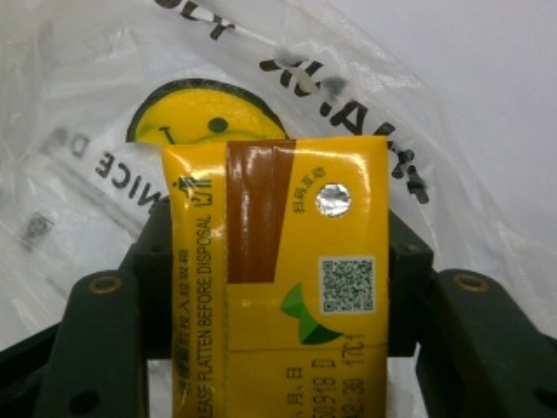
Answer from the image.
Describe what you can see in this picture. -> A gripper with dark fingers is at a yellow drink carton, with a clear plastic bag printed with a smiley face and black lettering behind it on a pale surface.
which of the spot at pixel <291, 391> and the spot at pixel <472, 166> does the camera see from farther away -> Looks like the spot at pixel <472, 166>.
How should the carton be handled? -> Grip it gently so it isn't crushed, and avoid piercing the foil seal.
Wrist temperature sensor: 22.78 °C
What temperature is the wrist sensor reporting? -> The wrist sensor reports 22.78 °C.
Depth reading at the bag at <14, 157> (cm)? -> Close to 21.7 cm.
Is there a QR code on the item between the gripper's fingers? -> Yes, there is.
